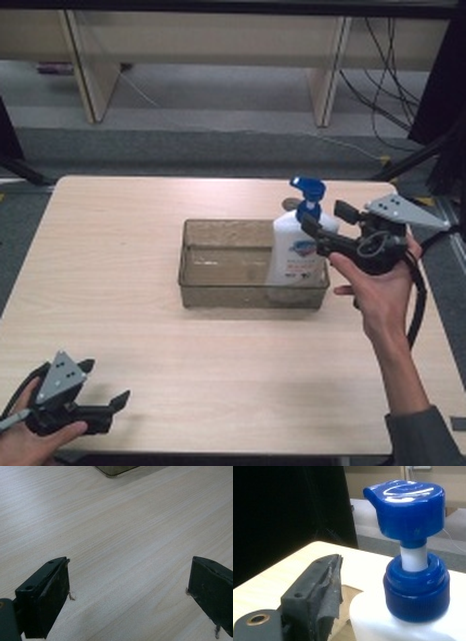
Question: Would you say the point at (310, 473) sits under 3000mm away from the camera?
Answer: Yes.

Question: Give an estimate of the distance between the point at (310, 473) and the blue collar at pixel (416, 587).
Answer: 1523mm.

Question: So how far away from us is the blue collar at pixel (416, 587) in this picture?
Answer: 114mm.

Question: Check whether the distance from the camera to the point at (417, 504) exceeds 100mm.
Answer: No.

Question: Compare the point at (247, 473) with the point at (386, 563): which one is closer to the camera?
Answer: The point at (386, 563).

